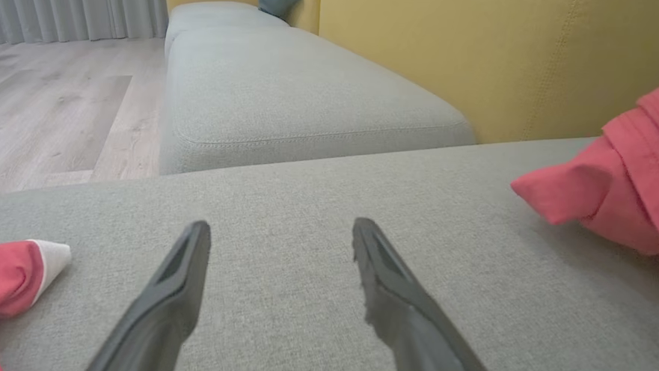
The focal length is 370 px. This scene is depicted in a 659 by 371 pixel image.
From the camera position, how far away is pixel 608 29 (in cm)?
61.2

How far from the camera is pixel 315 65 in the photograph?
33.55 inches

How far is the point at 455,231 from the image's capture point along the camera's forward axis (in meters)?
0.303

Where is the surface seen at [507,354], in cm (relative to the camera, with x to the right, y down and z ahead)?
(9.8, 9.4, 21.0)

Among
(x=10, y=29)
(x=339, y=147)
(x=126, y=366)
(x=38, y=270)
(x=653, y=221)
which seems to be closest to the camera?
(x=126, y=366)

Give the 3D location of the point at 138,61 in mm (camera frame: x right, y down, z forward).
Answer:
(-1320, -863, 2394)

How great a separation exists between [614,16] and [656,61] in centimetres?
15.0

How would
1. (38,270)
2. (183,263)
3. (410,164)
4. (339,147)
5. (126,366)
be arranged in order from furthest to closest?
1. (339,147)
2. (410,164)
3. (38,270)
4. (183,263)
5. (126,366)

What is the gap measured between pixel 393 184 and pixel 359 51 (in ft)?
3.096

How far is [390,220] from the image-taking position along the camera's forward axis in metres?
0.309

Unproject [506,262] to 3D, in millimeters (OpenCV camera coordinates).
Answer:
(125, 55, 275)

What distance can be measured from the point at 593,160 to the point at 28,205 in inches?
18.16

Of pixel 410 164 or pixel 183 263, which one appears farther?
pixel 410 164

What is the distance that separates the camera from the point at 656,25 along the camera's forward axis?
63.7 cm

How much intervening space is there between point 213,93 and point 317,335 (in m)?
0.563

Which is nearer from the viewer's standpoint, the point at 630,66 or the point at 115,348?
the point at 115,348

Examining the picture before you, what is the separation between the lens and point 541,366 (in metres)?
0.206

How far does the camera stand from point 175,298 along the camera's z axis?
73 millimetres

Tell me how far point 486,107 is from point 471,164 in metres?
0.360

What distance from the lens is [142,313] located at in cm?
6.7

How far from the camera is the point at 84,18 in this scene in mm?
2959

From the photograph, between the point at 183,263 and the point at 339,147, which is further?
the point at 339,147

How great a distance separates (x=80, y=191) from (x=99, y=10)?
354.8 cm
